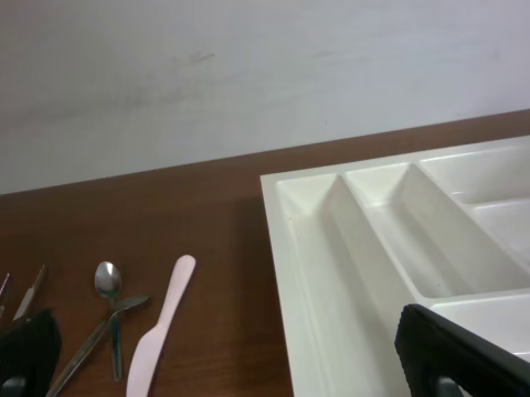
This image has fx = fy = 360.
The end-effector-frame vertical offset from the gripper line to the pink knife comes out to 7 inches down.
To be level with the tray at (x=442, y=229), the gripper must still advance 9 inches.
The gap from the gripper tips to the spoon at (x=108, y=277) is around 12 inches.
Counting only the direction the gripper points, the pink knife is ahead of the jaw tips by 6 inches.
The lateral offset of the pink knife from the gripper fingertips is 3 inches to the left.
With the gripper as reference, the tray sits to the right.
